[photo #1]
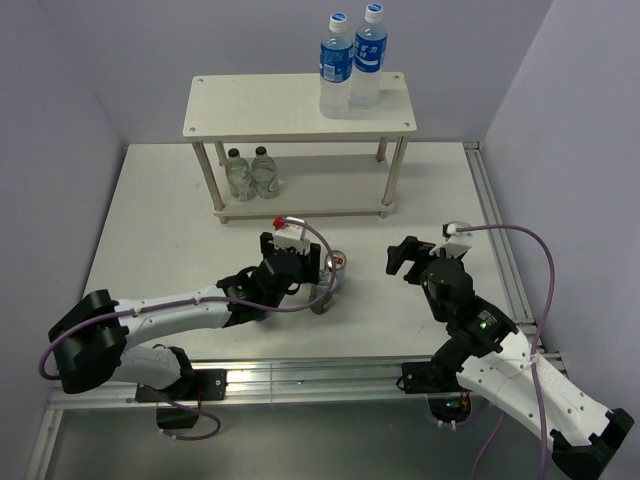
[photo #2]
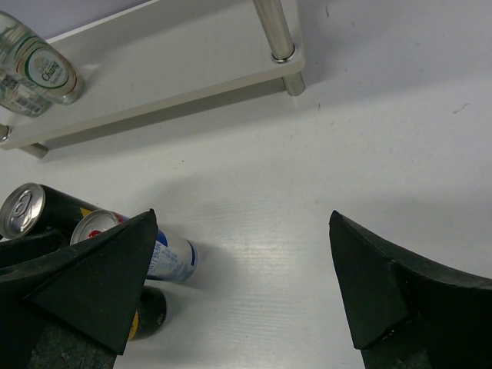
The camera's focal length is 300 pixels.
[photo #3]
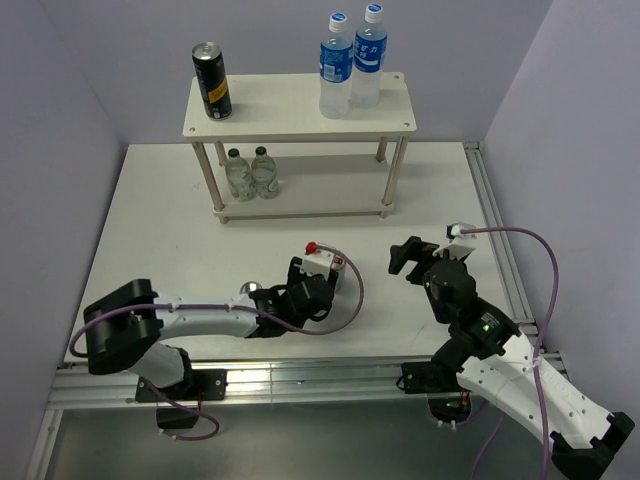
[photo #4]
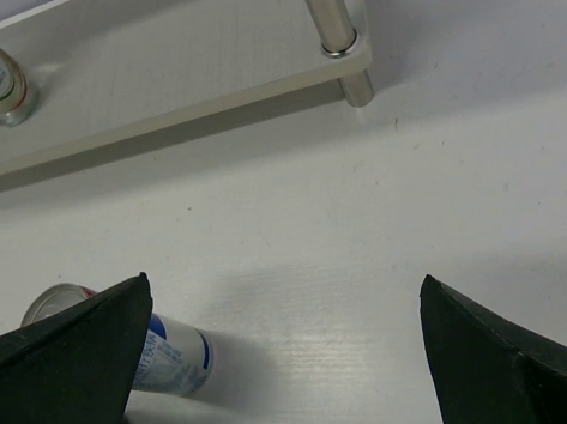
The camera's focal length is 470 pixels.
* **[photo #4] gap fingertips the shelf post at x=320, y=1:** 23.2 centimetres
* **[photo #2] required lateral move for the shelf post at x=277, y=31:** Right
